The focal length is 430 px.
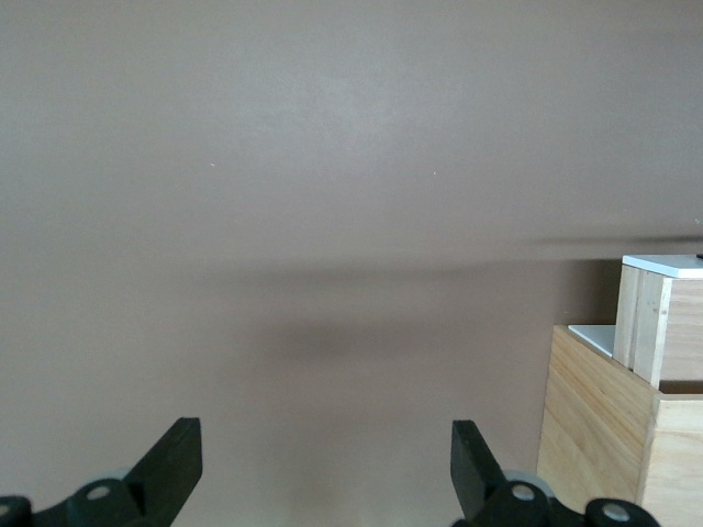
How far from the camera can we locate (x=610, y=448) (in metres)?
0.458

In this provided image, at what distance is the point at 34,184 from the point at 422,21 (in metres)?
0.516

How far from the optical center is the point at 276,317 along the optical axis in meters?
0.573

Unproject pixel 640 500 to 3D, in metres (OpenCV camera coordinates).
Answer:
(0.279, 0.226, 0.411)

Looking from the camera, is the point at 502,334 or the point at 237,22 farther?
the point at 502,334

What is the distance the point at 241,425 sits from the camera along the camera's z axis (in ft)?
1.986

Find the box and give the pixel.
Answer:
(599, 429)

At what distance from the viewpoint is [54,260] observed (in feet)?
1.799

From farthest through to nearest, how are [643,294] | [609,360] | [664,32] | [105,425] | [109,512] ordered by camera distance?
1. [105,425]
2. [664,32]
3. [609,360]
4. [643,294]
5. [109,512]

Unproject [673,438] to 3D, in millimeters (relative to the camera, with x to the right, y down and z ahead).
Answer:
(294, 157, 390)

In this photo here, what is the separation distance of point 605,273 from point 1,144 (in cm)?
78.9

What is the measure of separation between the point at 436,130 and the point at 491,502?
485 millimetres

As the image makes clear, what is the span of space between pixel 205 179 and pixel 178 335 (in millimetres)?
213

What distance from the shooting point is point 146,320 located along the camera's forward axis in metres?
0.569

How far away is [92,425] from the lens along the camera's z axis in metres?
0.599

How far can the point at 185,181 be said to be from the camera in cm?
53.1

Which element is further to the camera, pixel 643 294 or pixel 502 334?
pixel 502 334

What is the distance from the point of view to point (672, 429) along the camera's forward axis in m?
0.387
